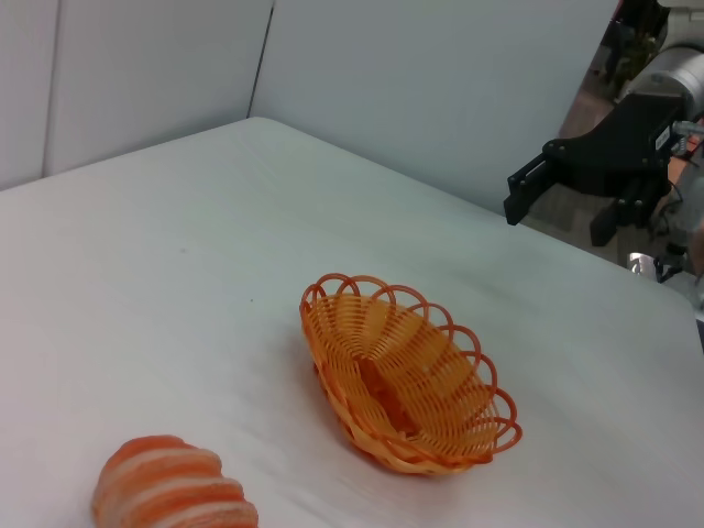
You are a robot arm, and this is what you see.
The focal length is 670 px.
Between the spot at [612, 327] and the spot at [44, 468], which is further from where the shot was taken?
Answer: spot at [612, 327]
In terms of depth, which comes first from the camera: the spot at [642, 348] or the spot at [405, 330]?
Answer: spot at [405, 330]
the spot at [20, 404] vs the spot at [641, 328], which is further away
Answer: spot at [641, 328]
Report the depth value at the spot at [327, 52]. [inches] Round it. Just the number.
Answer: 34
Estimate the distance that separates the spot at [641, 328] and the spot at [20, 404]. [inches] Round it. Just the number.
Answer: 22
Can you measure the spot at [405, 330] to the spot at [612, 327] in inches? Round it. Just the number.
Answer: 11
How distant is the spot at [44, 468] from the spot at [642, 348] in inches? Round it. Just the number.
Answer: 21
